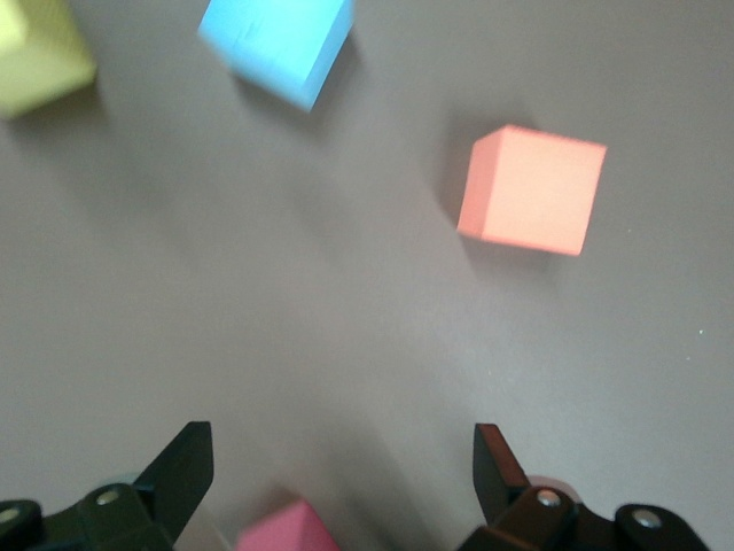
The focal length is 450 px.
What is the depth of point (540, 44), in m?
0.294
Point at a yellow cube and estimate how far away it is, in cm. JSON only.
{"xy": [47, 62], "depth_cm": 25.1}
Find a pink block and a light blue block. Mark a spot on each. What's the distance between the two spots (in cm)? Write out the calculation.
Pink block: pixel (531, 180), depth ≈ 24.8 cm
Light blue block: pixel (281, 43), depth ≈ 23.0 cm
Difference across the image ≈ 15.2 cm
Depth difference = 24.8 - 23.0 = 1.8 cm
Straight-line distance = √(difference across the image² + depth difference²) = √(15.2² + 1.8²) = 15.3 cm
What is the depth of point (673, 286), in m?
0.324
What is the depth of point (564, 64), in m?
0.297
